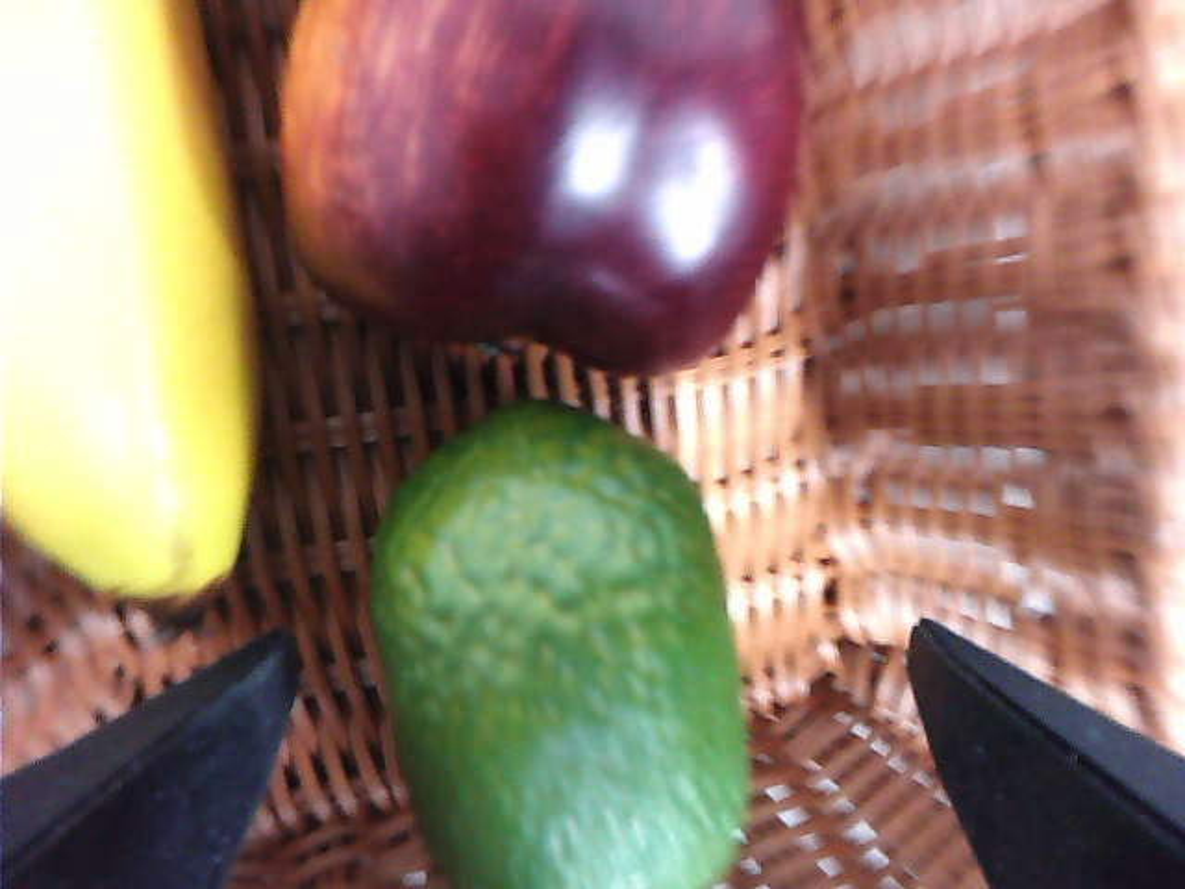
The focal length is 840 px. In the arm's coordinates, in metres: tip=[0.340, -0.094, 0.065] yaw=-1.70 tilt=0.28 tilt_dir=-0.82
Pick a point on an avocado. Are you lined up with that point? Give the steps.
Avocado: pixel (554, 649)
Where the gripper would land: (613, 647)
Error right in the image: about -0.011 m
Error up in the image: about 0.010 m
Image right, in the arm's axes = (cos(yaw), sin(yaw)) = (cos(-1.70), sin(-1.70)) = (-0.129, -0.992)
Image up, in the arm's axes = (-sin(yaw), cos(yaw)) = (0.992, -0.129)
Move = error right * image right + error up * image up = -0.011 * (-0.129, -0.992) + 0.010 * (0.992, -0.129) = (0.011, 0.010) m
Target = tip + move = (0.340, -0.094) + (0.011, 0.010) = (0.351, -0.084) m
Length of the move = sqrt(0.011^2 + 0.010^2) = 0.015 m
Lined up (within 0.02 m)? 0.015 < 0.02, so yes
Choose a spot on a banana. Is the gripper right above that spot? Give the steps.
Banana: pixel (112, 295)
Where the gripper would land: (613, 647)
Error right in the image: about -0.061 m
Error up in the image: about 0.052 m
Image right, in the arm's axes = (cos(yaw), sin(yaw)) = (cos(-1.70), sin(-1.70)) = (-0.129, -0.992)
Image up, in the arm's axes = (-sin(yaw), cos(yaw)) = (0.992, -0.129)
Move = error right * image right + error up * image up = -0.061 * (-0.129, -0.992) + 0.052 * (0.992, -0.129) = (0.059, 0.054) m
Target = tip + move = (0.340, -0.094) + (0.059, 0.054) = (0.399, -0.040) m
Length of the move = sqrt(0.059^2 + 0.054^2) = 0.080 m
Lined up (within 0.02 m)? 0.080 >= 0.02, so no
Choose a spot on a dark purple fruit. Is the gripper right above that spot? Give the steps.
Dark purple fruit: pixel (554, 167)
Where the gripper would land: (613, 647)
Error right in the image: about -0.010 m
Error up in the image: about 0.064 m
Image right, in the arm's axes = (cos(yaw), sin(yaw)) = (cos(-1.70), sin(-1.70)) = (-0.129, -0.992)
Image up, in the arm's axes = (-sin(yaw), cos(yaw)) = (0.992, -0.129)
Move = error right * image right + error up * image up = -0.010 * (-0.129, -0.992) + 0.064 * (0.992, -0.129) = (0.065, 0.002) m
Target = tip + move = (0.340, -0.094) + (0.065, 0.002) = (0.405, -0.092) m
Length of the move = sqrt(0.065^2 + 0.002^2) = 0.065 m
Lined up (within 0.02 m)? 0.065 >= 0.02, so no
